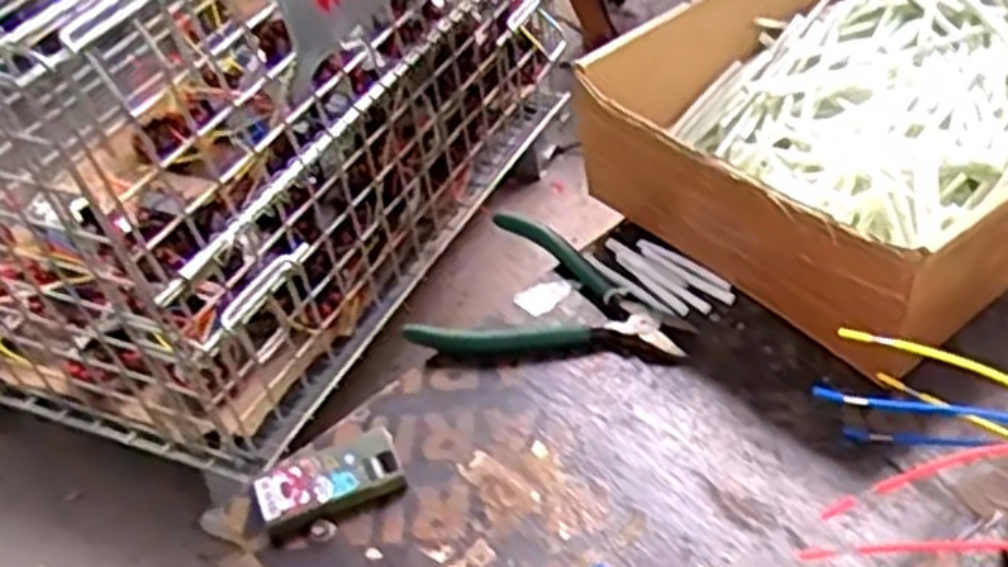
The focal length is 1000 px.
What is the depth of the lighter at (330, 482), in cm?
48.4
